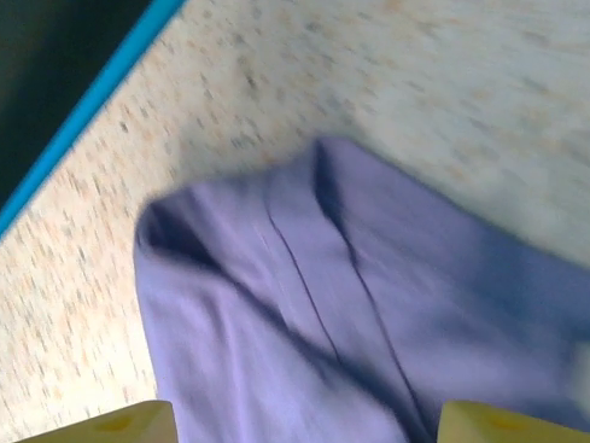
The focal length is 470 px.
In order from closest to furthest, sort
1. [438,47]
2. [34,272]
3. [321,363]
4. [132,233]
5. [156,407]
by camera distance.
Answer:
[156,407] < [438,47] < [321,363] < [132,233] < [34,272]

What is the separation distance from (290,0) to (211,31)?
0.028 m

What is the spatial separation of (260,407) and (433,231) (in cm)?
7.9

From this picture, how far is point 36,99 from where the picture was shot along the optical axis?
7.41 inches

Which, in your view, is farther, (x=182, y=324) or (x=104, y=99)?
(x=104, y=99)

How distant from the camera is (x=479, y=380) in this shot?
110 millimetres

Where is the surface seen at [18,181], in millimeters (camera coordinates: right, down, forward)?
(-131, -19, 225)

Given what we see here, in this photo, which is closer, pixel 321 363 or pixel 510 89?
pixel 510 89

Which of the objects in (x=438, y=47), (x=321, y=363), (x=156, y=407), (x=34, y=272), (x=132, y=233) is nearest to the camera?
(x=156, y=407)

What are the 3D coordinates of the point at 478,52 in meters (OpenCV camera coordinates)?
(0.041, -0.037, 0.106)

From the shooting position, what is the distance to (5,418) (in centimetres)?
23.6

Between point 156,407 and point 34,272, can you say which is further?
point 34,272

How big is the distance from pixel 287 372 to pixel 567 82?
0.332ft

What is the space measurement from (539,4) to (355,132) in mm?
48

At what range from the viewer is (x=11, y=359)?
228 mm

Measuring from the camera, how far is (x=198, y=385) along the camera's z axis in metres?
0.148

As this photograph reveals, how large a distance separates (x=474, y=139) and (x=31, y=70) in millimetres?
157

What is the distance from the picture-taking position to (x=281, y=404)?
14.1 cm

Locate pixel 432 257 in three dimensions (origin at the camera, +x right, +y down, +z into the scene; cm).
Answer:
(3.3, 0.9, 11.4)

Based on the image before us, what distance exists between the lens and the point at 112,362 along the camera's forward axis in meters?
0.185

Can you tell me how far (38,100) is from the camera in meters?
0.189

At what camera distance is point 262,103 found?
138 millimetres
